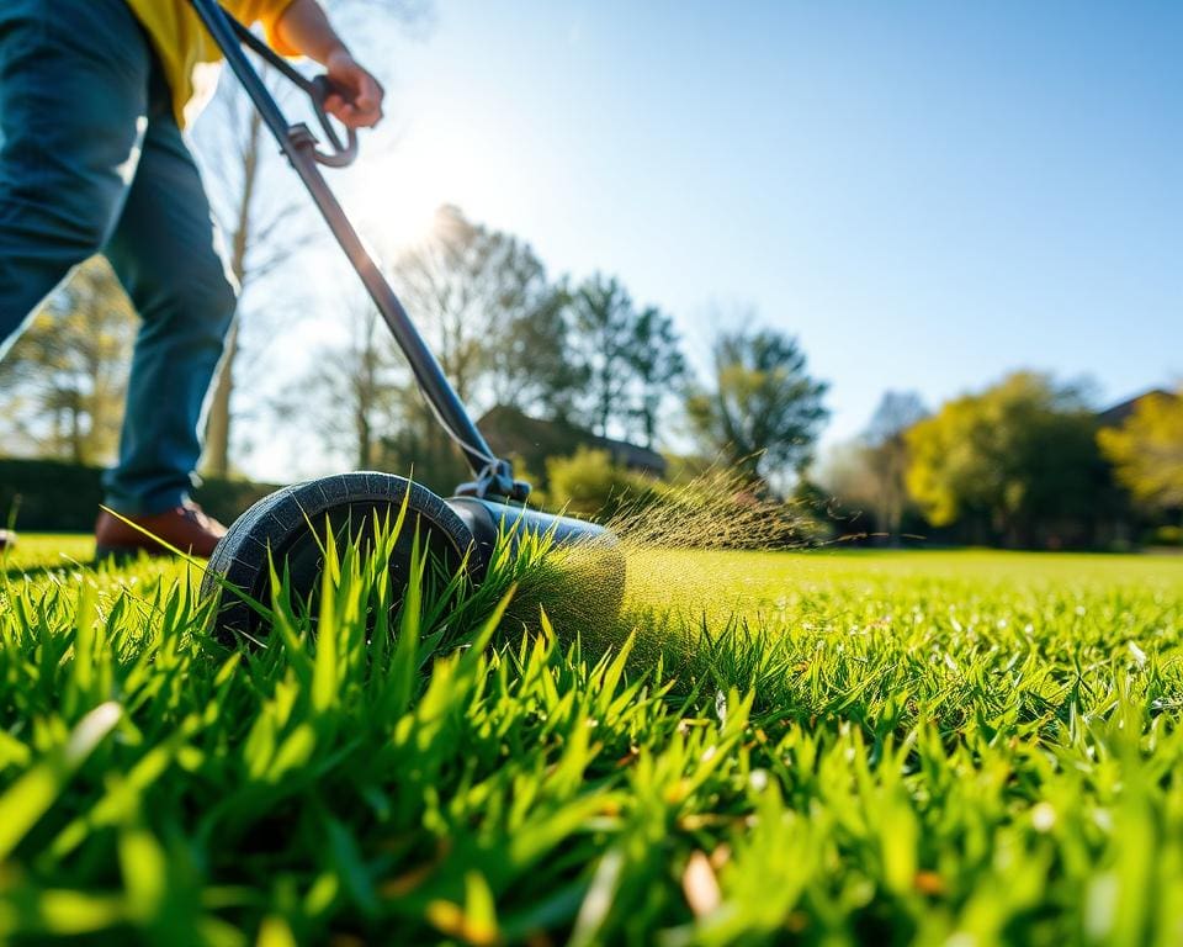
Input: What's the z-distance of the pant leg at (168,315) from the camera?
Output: Around 1.92 m.
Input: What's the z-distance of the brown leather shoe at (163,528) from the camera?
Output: Around 1.94 m.
